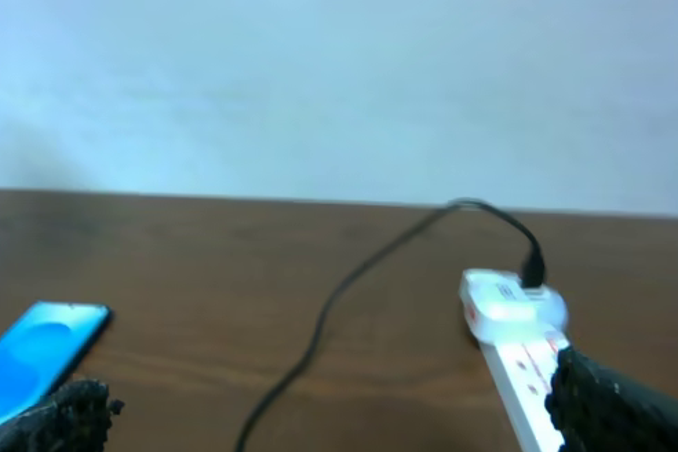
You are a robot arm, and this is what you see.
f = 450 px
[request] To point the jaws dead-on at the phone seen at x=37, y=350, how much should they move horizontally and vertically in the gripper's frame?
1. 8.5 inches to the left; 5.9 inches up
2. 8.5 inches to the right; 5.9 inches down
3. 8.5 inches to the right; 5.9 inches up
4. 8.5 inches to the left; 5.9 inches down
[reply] 4. 8.5 inches to the left; 5.9 inches down
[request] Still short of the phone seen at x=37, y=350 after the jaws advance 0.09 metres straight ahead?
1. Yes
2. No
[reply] 1. Yes
